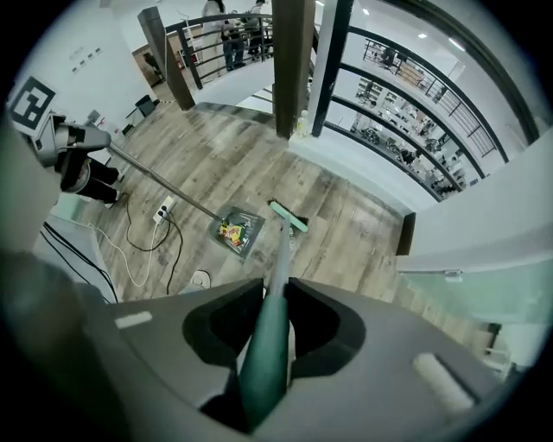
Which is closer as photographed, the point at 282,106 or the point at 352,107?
the point at 352,107

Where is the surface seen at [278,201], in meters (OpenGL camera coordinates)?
(0.011, 0.090, -0.803)

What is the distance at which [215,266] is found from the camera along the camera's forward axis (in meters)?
0.688

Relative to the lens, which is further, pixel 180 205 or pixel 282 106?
pixel 180 205

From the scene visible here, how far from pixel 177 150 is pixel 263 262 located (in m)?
1.258

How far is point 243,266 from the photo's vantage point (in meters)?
0.689

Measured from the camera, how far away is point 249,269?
26.89 inches

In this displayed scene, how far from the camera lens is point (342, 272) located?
26.24 inches

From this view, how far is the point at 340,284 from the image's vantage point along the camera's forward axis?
0.646 meters

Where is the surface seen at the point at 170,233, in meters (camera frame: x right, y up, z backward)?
(-0.719, -0.119, -0.739)

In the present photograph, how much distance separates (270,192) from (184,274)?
75.3cm

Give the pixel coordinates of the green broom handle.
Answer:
(281, 261)

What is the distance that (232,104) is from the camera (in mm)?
1673

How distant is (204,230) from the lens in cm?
74.9

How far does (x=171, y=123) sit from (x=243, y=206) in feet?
5.212

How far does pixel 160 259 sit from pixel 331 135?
149.9 cm

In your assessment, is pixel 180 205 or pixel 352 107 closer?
pixel 352 107

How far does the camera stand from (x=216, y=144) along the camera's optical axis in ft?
3.179
